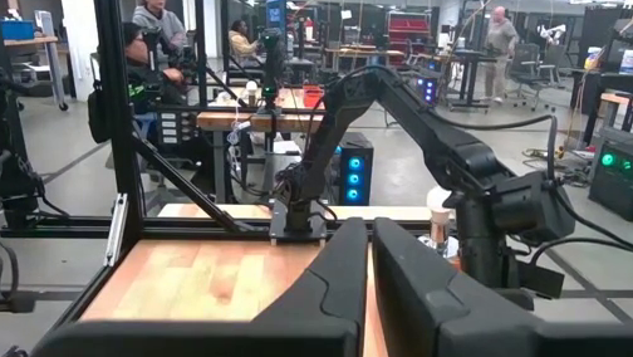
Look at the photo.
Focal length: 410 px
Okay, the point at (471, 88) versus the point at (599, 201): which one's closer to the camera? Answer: the point at (599, 201)
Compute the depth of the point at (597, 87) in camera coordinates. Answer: 3.56 m
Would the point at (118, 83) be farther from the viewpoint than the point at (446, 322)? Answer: yep
